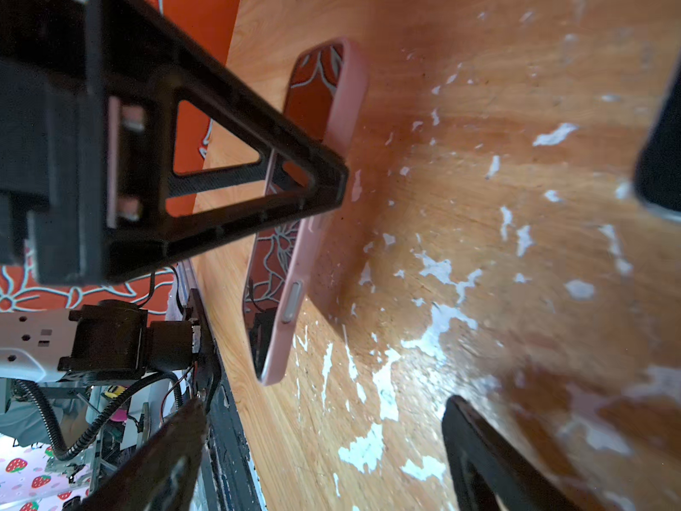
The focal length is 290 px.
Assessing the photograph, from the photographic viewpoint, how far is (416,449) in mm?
130

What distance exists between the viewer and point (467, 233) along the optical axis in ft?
0.40

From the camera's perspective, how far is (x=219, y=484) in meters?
0.29

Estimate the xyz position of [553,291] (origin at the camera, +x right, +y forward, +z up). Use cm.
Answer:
(7.0, 9.9, -1.1)

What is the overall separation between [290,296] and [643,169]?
0.12 m

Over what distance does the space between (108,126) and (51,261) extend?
0.105 feet

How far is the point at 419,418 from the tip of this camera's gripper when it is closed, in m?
0.06

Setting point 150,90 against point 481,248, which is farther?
point 481,248

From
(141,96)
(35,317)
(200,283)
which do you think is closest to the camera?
(141,96)

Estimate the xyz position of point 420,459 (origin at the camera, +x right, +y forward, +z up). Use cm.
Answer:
(3.4, 12.8, -8.2)

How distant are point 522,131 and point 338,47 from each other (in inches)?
2.95

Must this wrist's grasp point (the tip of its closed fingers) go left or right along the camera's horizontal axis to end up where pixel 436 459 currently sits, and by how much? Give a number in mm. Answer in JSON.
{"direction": "right", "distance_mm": 46}

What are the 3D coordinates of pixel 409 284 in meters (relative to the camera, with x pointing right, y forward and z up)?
(0.033, 0.143, -0.013)

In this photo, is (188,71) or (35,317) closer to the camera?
(188,71)

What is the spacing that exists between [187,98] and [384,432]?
0.501ft

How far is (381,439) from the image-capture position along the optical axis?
0.475 ft

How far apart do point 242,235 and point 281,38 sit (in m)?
0.32

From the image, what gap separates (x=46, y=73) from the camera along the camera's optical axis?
0.174 feet

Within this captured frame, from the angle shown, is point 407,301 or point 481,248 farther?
point 407,301

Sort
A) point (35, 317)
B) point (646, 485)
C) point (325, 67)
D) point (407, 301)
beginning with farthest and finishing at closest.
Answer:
point (35, 317), point (407, 301), point (325, 67), point (646, 485)

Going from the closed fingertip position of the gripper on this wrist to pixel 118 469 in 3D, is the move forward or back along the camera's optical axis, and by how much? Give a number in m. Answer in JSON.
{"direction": "back", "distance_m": 0.031}

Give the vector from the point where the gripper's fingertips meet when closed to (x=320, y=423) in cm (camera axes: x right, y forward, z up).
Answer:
(-0.7, 8.6, -5.0)

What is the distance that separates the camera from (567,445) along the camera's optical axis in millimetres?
92

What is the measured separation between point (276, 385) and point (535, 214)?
0.21 m

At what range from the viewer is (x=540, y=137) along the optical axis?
0.11 metres

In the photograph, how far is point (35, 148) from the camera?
5.6 centimetres

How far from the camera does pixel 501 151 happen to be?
0.12 m
